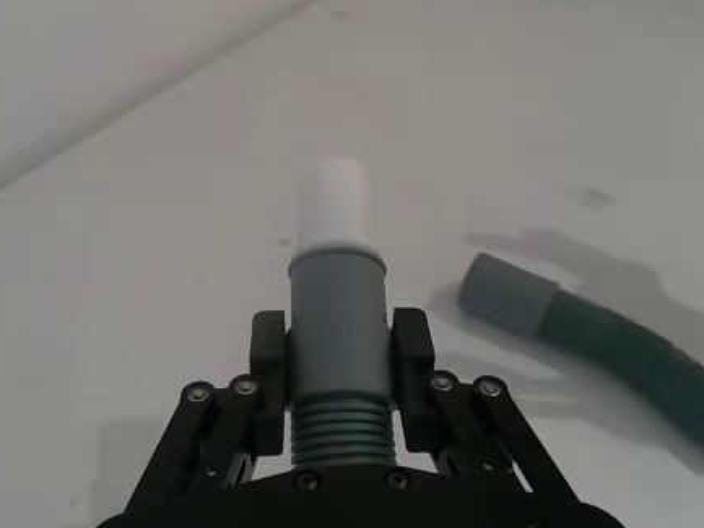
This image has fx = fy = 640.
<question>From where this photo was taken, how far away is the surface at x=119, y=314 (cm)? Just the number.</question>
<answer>27.3</answer>
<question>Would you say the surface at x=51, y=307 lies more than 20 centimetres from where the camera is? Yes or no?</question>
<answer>Yes.</answer>
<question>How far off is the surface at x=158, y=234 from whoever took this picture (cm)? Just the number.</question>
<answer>31.0</answer>
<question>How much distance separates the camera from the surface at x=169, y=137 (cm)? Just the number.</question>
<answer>36.7</answer>
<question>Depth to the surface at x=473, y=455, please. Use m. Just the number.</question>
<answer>0.134</answer>
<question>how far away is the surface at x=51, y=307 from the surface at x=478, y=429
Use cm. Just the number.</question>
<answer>20.5</answer>
